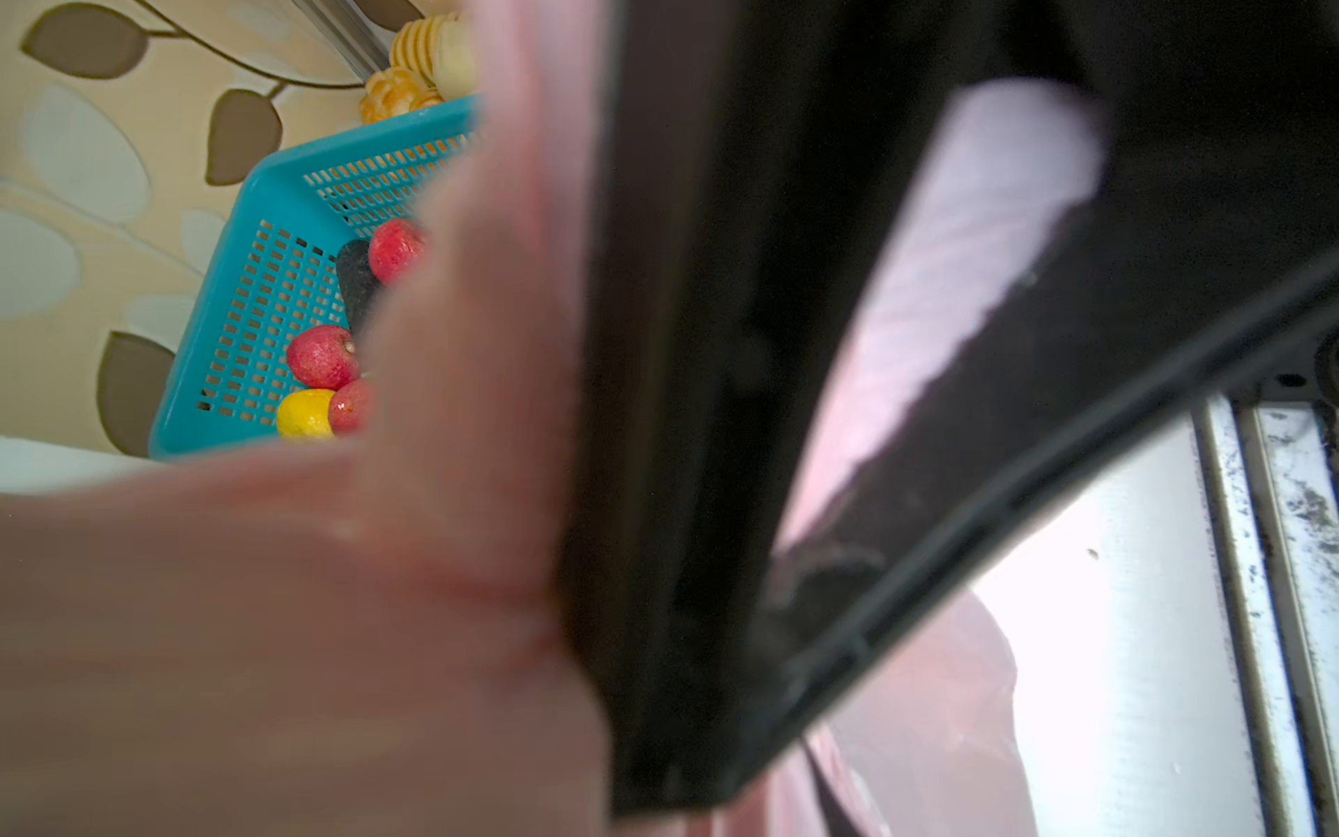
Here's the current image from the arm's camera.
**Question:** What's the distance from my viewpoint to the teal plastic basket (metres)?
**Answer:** Approximately 0.415 m.

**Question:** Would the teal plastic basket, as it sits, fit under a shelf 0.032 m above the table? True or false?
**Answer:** False.

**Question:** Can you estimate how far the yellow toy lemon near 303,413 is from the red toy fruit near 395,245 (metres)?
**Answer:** Approximately 0.151 m.

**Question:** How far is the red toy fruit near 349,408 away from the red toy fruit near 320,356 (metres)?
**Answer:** Approximately 0.073 m.

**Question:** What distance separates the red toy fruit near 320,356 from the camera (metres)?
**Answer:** Approximately 0.397 m.

